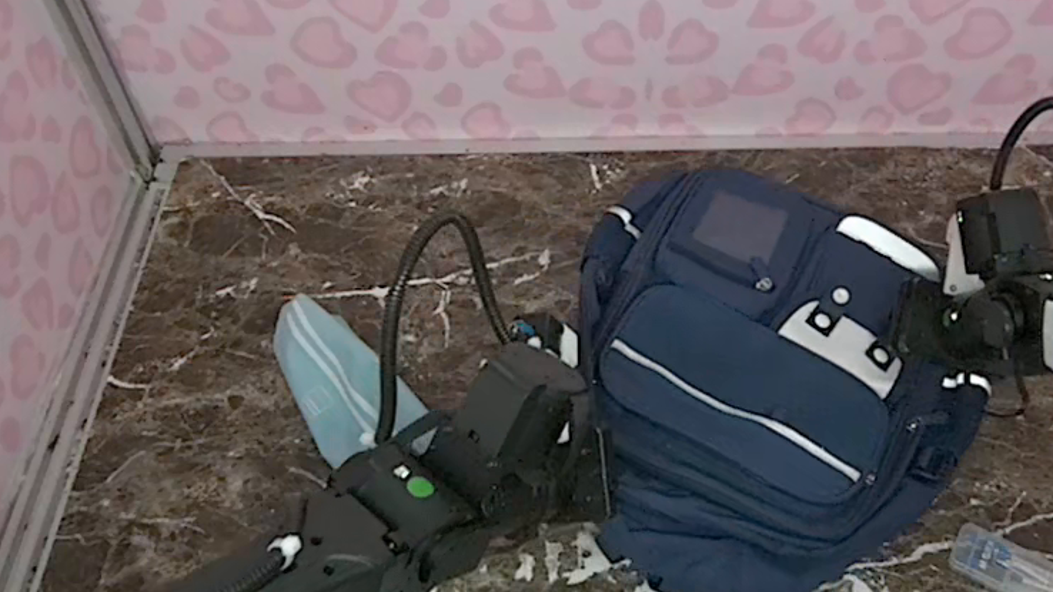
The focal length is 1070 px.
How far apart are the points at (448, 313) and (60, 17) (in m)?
0.493
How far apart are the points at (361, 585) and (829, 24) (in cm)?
81.1
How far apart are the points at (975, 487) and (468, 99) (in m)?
0.671
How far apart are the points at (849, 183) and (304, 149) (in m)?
0.631
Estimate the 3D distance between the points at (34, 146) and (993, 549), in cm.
98.2
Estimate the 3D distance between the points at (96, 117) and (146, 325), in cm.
26.1
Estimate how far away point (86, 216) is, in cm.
117.2
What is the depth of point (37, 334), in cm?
107.7
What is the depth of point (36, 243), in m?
1.069
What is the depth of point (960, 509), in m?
0.948
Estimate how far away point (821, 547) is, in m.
0.853
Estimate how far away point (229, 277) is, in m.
1.119
